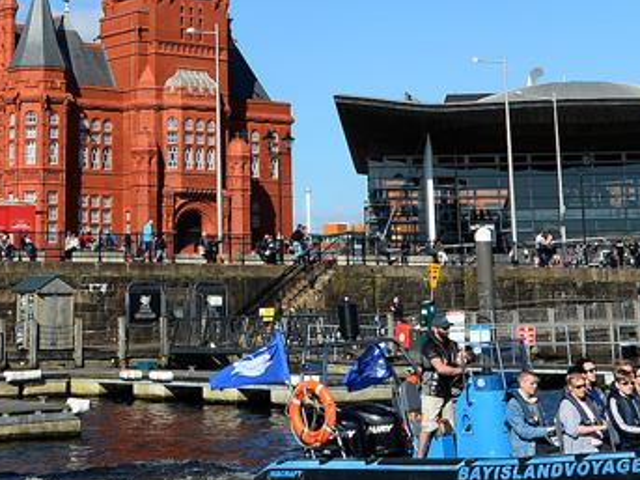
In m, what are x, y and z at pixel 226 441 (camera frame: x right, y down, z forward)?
(-1.92, 4.12, 25.98)

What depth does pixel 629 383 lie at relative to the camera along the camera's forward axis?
56.8 feet

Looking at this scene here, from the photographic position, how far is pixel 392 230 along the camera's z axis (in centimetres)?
7396

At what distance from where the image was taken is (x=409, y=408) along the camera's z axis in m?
19.1

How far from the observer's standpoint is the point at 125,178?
7704 centimetres

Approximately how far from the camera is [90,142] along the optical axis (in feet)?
251

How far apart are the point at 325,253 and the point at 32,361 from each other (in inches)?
973

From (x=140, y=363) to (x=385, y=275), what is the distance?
53.7 feet

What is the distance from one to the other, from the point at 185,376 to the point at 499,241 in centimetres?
3798

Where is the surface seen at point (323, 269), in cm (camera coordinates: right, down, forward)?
(15, 126, 5382)

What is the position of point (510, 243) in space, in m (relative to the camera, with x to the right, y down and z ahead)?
(10.69, 0.19, 71.24)

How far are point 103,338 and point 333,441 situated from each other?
31.0 metres

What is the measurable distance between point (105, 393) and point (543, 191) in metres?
43.3

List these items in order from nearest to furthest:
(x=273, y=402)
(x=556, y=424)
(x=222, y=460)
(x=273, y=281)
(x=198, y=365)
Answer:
(x=556, y=424) < (x=222, y=460) < (x=273, y=402) < (x=198, y=365) < (x=273, y=281)

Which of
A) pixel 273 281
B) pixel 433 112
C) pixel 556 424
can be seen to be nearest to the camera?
pixel 556 424

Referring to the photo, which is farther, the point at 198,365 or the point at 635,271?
the point at 635,271

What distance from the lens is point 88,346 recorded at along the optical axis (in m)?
47.3

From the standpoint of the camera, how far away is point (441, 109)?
211 ft

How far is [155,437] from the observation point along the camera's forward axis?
26474 millimetres

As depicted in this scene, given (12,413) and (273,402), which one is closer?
(12,413)

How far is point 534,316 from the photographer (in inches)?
1808

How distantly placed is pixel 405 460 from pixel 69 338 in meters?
27.4

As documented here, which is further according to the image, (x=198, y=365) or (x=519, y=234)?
(x=519, y=234)
